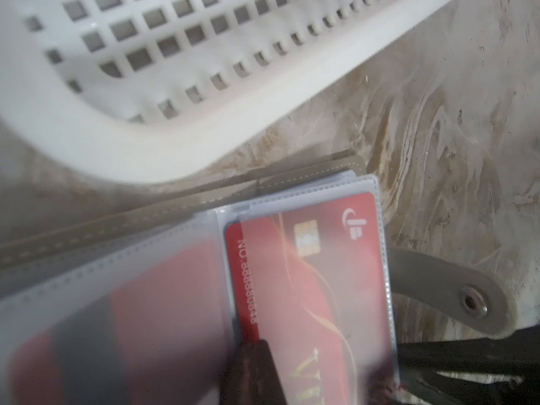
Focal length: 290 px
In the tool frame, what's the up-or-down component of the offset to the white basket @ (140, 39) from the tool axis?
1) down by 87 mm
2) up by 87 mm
2) up by 87 mm
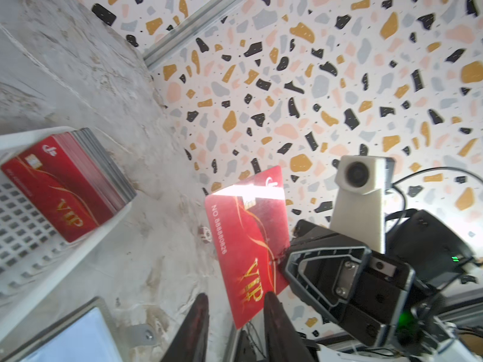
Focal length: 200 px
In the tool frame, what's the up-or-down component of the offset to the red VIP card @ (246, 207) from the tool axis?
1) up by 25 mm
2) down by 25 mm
1) up by 25 mm
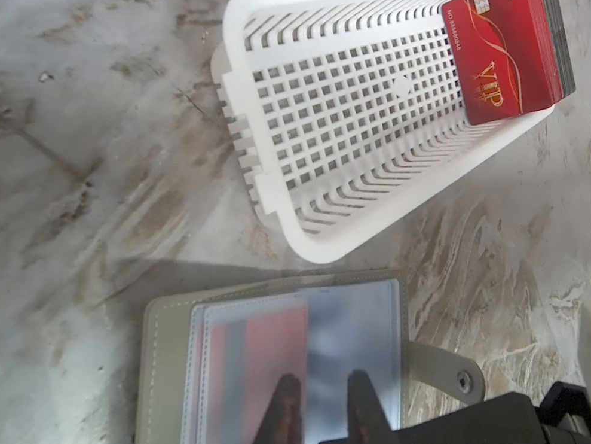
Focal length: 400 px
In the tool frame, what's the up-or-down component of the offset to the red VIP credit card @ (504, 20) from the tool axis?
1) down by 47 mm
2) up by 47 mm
2) up by 47 mm
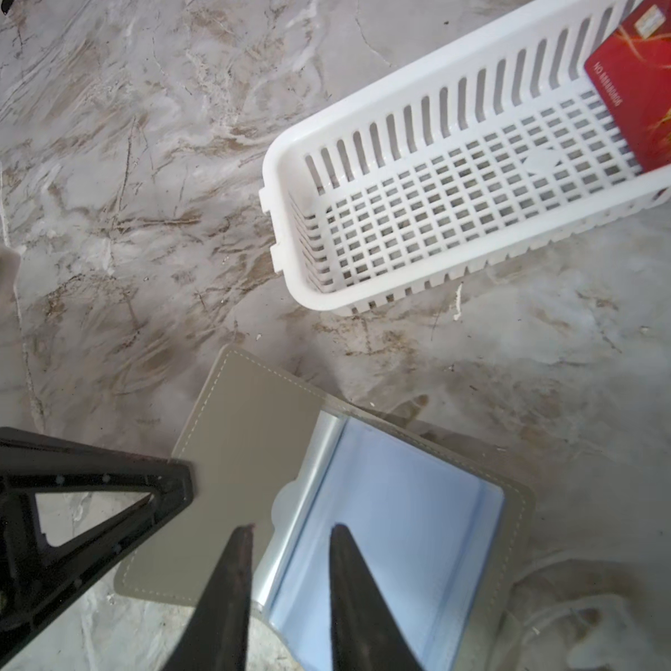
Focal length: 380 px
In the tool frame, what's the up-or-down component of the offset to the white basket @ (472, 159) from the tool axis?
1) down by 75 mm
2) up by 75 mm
2) up by 75 mm
